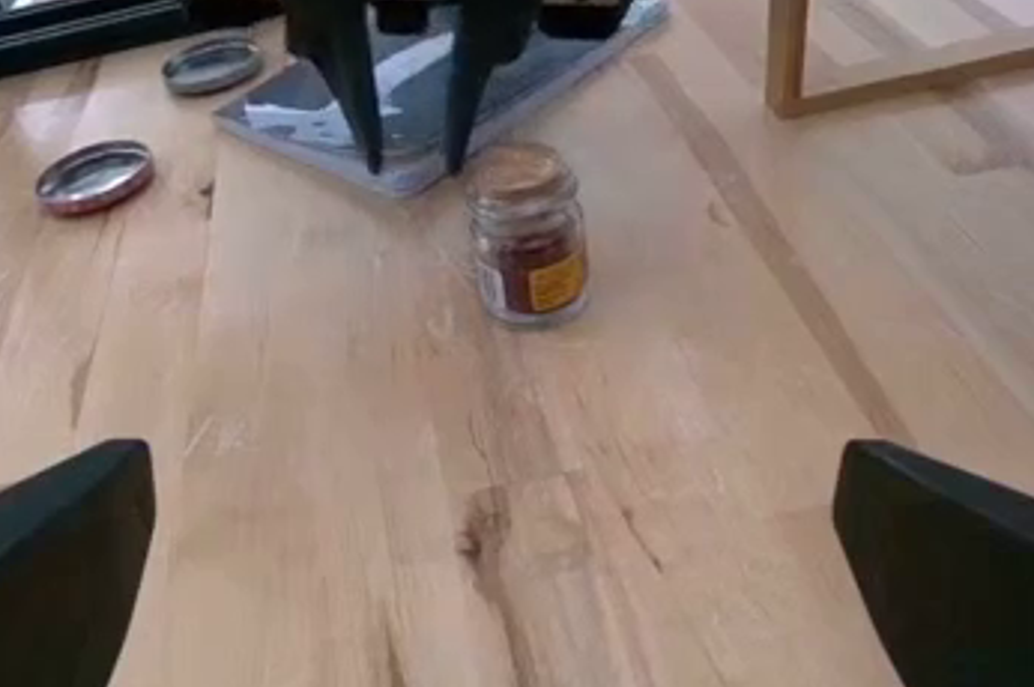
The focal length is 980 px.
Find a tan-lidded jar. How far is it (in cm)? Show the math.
Location: (524, 210)
Endpoints: (517, 144), (539, 325)
Size in the image = √((539 − 517)² + (325 − 144)²) = 182 px
Actual size ≈ 6.5 cm
Distance = focal length × actual size ÷ size in the image = 980 × 6.5 ÷ 182 = 35.0 cm
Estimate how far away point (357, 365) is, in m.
0.361
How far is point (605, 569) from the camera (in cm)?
27.5
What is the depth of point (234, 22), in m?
0.402
